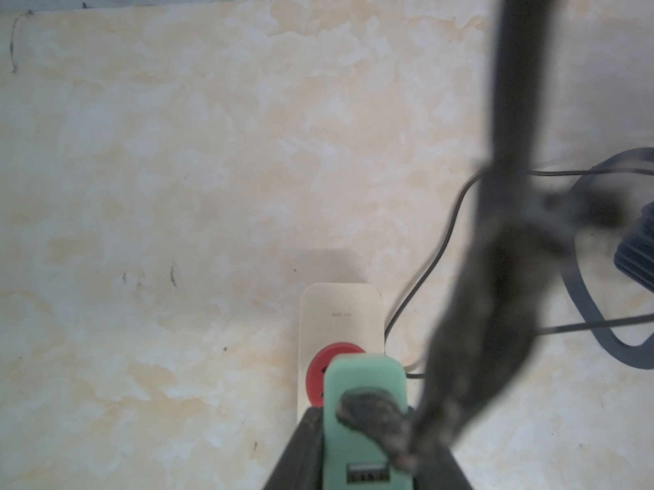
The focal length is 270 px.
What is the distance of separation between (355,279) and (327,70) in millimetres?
141

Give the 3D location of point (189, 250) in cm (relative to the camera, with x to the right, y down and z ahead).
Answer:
(-8.4, 0.4, 18.3)

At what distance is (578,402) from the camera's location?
0.518 feet

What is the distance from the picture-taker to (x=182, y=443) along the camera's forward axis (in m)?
0.163

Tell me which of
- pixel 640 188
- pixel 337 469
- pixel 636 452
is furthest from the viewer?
pixel 640 188

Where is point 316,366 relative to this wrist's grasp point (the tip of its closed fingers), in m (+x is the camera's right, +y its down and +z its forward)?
(-0.015, 0.004, 0.049)

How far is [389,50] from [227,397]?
0.247 meters

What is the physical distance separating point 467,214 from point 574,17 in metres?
0.184

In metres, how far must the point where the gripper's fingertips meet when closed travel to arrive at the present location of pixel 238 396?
0.102

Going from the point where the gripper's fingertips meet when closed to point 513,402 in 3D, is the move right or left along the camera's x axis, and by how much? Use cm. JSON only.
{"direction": "right", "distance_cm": 10.9}

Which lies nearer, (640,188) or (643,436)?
(643,436)

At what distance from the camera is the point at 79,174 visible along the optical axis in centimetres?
19.3

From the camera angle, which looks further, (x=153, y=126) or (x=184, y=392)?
(x=153, y=126)

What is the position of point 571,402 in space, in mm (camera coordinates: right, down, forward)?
(161, 97, 158)

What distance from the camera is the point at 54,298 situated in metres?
0.180

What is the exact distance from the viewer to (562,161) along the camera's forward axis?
0.613 feet

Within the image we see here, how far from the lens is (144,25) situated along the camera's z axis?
0.695ft

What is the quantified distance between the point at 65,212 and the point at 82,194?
1.4 cm

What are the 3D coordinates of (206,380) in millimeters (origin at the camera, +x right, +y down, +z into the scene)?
(-70, 76, 169)

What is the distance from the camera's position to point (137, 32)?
211 millimetres

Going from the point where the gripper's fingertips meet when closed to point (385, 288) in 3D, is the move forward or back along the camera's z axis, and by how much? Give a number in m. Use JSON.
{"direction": "forward", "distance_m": 0.083}

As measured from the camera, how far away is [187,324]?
0.175m

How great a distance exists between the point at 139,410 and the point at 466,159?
25.5cm

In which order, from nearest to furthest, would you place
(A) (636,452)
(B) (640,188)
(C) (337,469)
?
(C) (337,469), (A) (636,452), (B) (640,188)

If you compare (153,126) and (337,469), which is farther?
(153,126)

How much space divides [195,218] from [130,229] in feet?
0.127

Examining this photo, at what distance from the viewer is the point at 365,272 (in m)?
0.177
